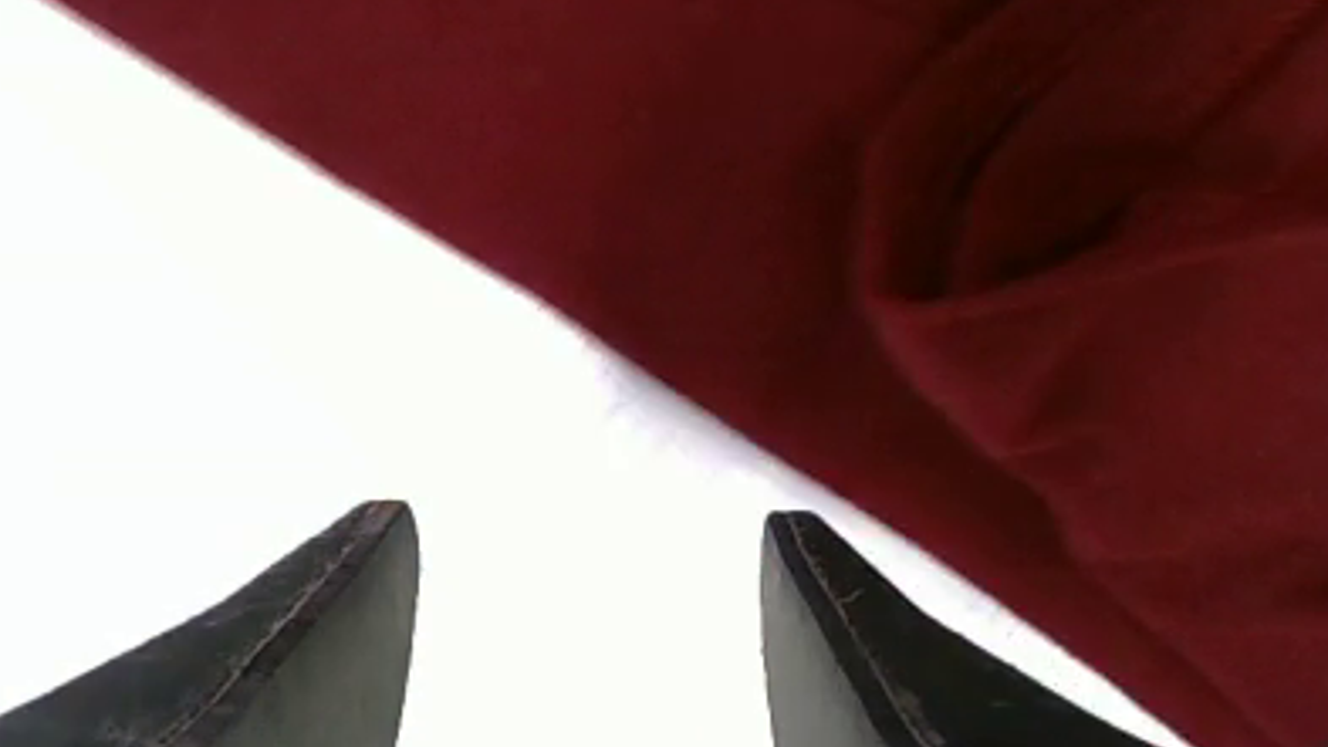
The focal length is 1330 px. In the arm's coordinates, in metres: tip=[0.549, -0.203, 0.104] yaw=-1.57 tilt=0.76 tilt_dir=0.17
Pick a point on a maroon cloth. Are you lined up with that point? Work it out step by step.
Maroon cloth: at (1089, 32)
Spot straight below the gripper: (672, 425)
Offset right in the image ~ 0.062 m
Offset up in the image ~ 0.061 m
Image right, in the arm's axes = (cos(yaw), sin(yaw)) = (cos(-1.57), sin(-1.57)) = (0.001, -1.000)
Image up, in the arm's axes = (-sin(yaw), cos(yaw)) = (1.000, 0.001)
Move = offset right * image right + offset up * image up = 0.062 * (0.001, -1.000) + 0.061 * (1.000, 0.001) = (0.061, -0.062) m
Goal = tip + move = (0.549, -0.203) + (0.061, -0.062) = (0.610, -0.265) m
Distance to move = sqrt(0.061**2 + (-0.062)**2) = 0.087 m
Lined up (within 0.02 m)? 0.087 >= 0.02, so no
